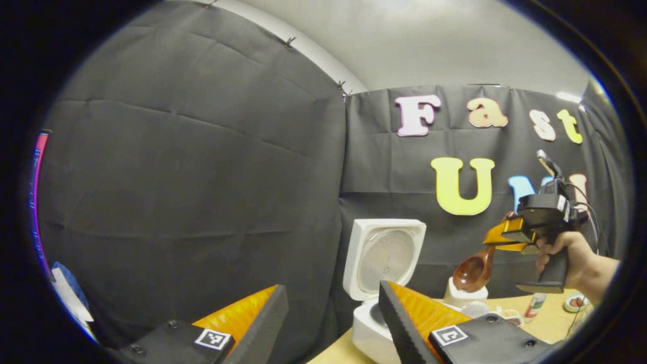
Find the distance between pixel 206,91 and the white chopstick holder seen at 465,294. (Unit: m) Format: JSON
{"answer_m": 1.141}
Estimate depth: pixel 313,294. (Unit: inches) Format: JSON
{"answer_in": 37.1}
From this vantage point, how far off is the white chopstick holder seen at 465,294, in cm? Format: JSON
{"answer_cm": 42.1}
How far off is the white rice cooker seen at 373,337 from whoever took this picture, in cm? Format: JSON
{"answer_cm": 32.6}
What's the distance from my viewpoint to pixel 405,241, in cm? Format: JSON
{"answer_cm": 51.4}
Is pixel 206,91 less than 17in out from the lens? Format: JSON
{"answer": false}
